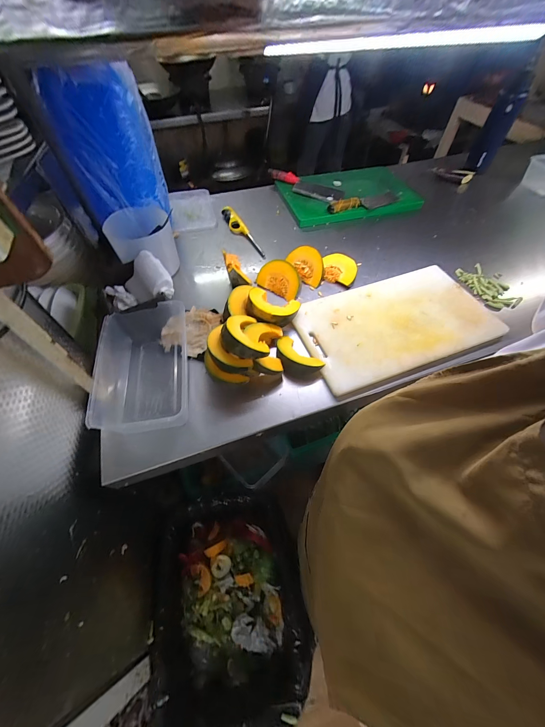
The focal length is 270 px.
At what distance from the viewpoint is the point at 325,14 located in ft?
0.719

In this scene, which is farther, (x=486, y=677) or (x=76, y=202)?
(x=76, y=202)

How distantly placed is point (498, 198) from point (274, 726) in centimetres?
180.6

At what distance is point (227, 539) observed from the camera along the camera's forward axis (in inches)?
28.74

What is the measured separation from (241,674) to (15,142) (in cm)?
125.9

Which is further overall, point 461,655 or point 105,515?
point 105,515

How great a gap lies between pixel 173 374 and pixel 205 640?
630 mm

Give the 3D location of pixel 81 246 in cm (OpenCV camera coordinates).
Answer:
(-60.9, -37.2, 86.9)

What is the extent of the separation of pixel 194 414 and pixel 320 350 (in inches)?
11.74

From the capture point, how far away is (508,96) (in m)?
0.997

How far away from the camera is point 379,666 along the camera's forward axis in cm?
17.3

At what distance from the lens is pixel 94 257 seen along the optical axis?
2.981ft

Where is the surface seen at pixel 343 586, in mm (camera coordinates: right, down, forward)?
(58, 182, 222)

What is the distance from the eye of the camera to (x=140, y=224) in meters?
0.740

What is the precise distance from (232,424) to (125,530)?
1.361ft

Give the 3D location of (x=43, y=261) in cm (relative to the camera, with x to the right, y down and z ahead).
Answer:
(-24.5, -11.0, 29.2)

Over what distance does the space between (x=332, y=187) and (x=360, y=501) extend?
115.5 cm

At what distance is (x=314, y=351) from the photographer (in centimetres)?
60.4

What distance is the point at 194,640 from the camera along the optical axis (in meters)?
0.630

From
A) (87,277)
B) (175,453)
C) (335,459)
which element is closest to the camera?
(335,459)

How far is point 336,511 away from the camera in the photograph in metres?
0.256

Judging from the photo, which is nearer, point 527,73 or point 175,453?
point 175,453

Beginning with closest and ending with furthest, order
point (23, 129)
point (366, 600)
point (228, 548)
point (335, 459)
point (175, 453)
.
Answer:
1. point (366, 600)
2. point (335, 459)
3. point (175, 453)
4. point (23, 129)
5. point (228, 548)
